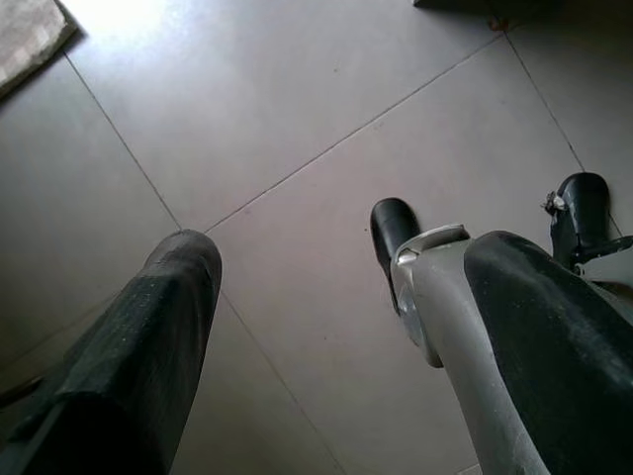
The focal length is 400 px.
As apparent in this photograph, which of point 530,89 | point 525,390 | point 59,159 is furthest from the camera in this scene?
point 59,159

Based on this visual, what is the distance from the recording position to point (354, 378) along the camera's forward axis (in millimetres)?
675

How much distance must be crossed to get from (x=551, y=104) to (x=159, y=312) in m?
0.659

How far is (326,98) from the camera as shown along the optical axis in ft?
2.013

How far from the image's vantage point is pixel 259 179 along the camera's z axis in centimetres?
64.5

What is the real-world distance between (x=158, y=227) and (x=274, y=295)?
227 mm

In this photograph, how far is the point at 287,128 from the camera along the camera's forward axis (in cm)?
62.7

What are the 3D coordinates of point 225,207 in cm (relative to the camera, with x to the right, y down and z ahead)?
(-15.6, -4.8, 65.8)

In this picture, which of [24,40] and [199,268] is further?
[24,40]

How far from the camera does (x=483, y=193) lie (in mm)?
608

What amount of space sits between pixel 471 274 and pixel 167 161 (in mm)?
641

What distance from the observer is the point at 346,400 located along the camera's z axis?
684 mm

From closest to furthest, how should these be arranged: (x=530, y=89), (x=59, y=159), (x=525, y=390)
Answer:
1. (x=525, y=390)
2. (x=530, y=89)
3. (x=59, y=159)

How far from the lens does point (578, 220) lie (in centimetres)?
57.2

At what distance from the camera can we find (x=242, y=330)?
2.251ft

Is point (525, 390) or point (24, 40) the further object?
point (24, 40)

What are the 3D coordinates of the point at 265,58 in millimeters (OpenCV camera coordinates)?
(-84, -272, 614)

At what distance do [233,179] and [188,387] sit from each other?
596mm

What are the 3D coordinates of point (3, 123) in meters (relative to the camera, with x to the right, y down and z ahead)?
(-0.539, -0.193, 0.678)

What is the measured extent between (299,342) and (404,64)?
470 mm

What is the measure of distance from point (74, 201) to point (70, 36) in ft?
0.873

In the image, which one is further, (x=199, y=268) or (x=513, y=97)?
(x=513, y=97)

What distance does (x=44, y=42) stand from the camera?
63.9cm
